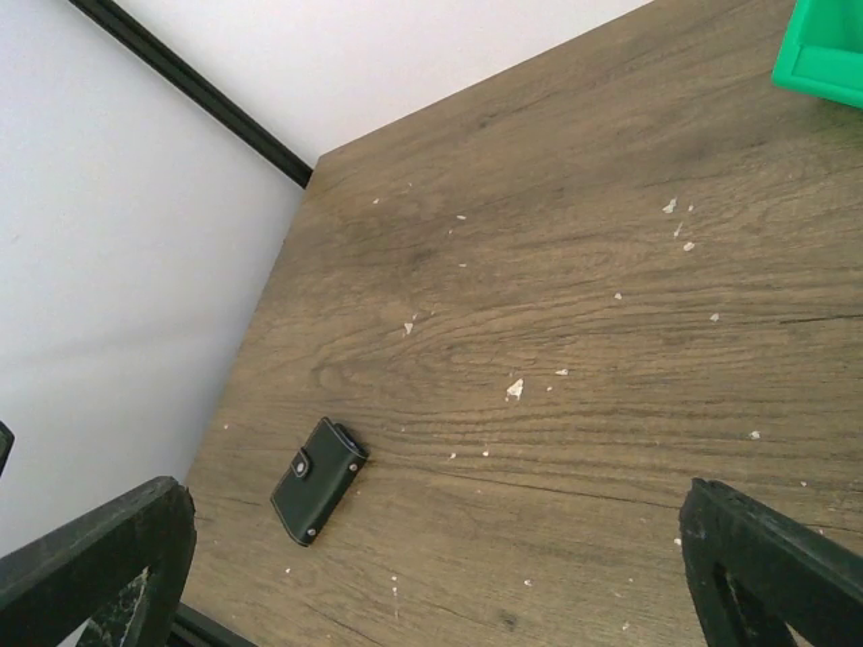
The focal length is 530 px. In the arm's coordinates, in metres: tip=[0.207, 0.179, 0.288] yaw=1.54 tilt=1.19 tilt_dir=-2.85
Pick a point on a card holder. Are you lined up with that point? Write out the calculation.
Card holder: at (331, 458)
Spot straight below the gripper: (771, 643)
Gap right in the picture ≈ -0.322 m
Gap up in the picture ≈ 0.169 m
Picture right, in the arm's axes = (cos(yaw), sin(yaw)) = (cos(1.54), sin(1.54)) = (0.031, 1.000)
Picture up, in the arm's axes = (-sin(yaw), cos(yaw)) = (-1.000, 0.031)
Move = gap right × picture right + gap up × picture up = -0.322 × (0.031, 1.000) + 0.169 × (-1.000, 0.031) = (-0.179, -0.317) m
New position = tip + move = (0.207, 0.179) + (-0.179, -0.317) = (0.028, -0.138) m
Length of the move = √((-0.179)² + (-0.317)²) = 0.364 m
Lined up (within 0.02 m)? 0.364 ≥ 0.02, so no
